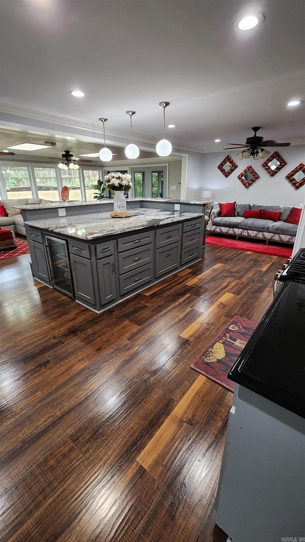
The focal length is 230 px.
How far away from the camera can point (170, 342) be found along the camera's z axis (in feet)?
7.04

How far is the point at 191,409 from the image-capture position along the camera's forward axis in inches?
59.7

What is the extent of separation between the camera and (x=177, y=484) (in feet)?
3.74

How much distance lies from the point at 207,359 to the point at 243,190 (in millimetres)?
6446

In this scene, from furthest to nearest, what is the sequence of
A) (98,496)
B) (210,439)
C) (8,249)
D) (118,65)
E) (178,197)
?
(178,197)
(8,249)
(118,65)
(210,439)
(98,496)

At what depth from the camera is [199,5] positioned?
143 centimetres

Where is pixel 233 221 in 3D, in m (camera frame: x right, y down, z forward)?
(2.13, -1.31, 6.05)

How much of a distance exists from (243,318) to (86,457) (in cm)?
191

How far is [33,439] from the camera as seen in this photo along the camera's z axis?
4.42 ft

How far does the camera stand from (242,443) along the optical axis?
72cm

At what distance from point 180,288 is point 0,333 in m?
2.19

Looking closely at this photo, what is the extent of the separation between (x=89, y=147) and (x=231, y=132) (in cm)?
366

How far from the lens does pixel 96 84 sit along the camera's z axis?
2.58m

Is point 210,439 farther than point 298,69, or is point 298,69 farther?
point 298,69

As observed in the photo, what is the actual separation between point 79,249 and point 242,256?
136 inches

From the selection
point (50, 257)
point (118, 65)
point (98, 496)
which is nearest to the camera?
point (98, 496)

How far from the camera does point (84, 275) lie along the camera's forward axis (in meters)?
2.58

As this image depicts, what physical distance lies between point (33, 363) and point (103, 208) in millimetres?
2895

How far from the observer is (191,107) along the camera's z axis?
132 inches

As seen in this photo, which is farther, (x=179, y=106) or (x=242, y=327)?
(x=179, y=106)

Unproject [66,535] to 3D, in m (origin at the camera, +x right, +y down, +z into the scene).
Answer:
(-0.36, 1.12, 0.96)

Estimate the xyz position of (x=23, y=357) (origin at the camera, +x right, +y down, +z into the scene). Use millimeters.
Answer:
(-1109, 746, 1970)

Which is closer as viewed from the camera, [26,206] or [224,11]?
[224,11]
